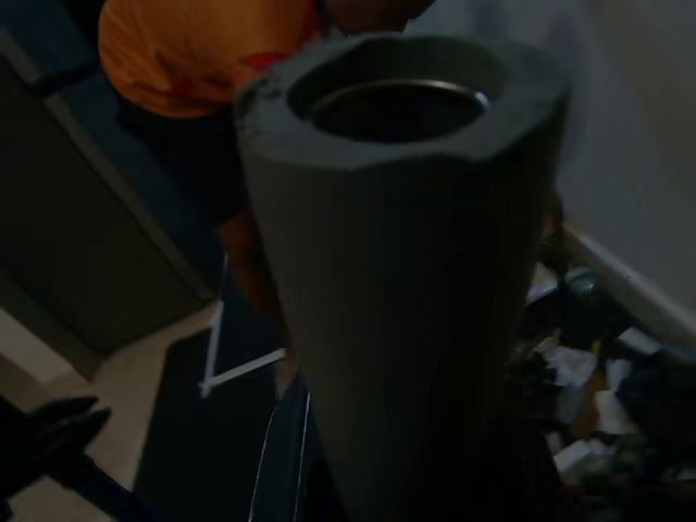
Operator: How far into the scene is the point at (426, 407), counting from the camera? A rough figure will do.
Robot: 49 millimeters
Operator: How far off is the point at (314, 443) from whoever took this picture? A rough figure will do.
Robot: 66 millimeters
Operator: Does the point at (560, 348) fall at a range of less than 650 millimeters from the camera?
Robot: No
